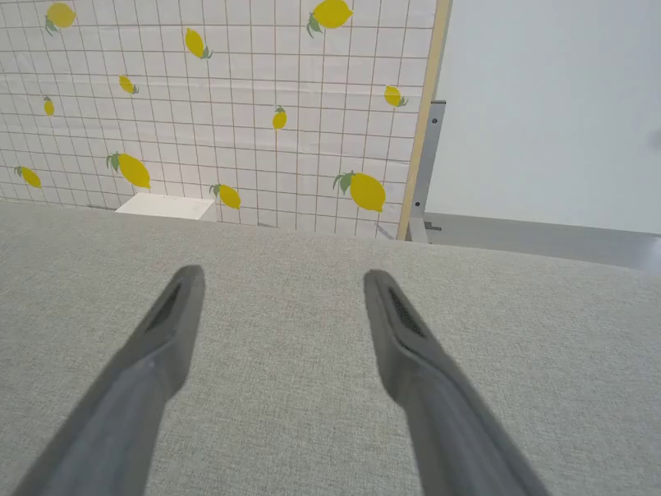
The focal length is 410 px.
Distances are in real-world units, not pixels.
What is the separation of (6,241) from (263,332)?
0.313m

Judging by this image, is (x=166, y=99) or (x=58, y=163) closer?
(x=166, y=99)

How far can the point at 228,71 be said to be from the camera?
81.4cm

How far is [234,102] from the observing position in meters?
0.848

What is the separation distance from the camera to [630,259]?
1.126 meters

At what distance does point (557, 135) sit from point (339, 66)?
0.540 metres

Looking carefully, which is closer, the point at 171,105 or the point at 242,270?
the point at 242,270

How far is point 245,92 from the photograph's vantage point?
83.4 cm

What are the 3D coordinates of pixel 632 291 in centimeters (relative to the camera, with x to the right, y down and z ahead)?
(27.4, 4.0, 40.9)

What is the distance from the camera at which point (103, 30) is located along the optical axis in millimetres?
790

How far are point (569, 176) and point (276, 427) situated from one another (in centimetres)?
103.1

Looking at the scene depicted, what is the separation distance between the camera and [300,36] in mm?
769

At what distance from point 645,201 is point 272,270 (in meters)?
1.048

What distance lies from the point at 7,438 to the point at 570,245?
1222 millimetres

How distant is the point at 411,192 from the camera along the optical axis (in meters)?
0.907

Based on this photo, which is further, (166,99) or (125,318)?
(166,99)

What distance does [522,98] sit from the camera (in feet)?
3.140

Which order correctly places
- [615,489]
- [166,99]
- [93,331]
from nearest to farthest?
[615,489]
[93,331]
[166,99]

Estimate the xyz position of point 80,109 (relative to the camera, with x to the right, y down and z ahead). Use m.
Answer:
(-0.595, -0.332, 0.889)

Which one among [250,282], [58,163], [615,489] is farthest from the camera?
[58,163]

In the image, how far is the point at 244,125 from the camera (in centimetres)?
87.2

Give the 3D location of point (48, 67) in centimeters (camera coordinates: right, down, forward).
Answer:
(-64.8, -41.8, 84.1)

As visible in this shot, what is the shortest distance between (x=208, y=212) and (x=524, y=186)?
2.524 ft
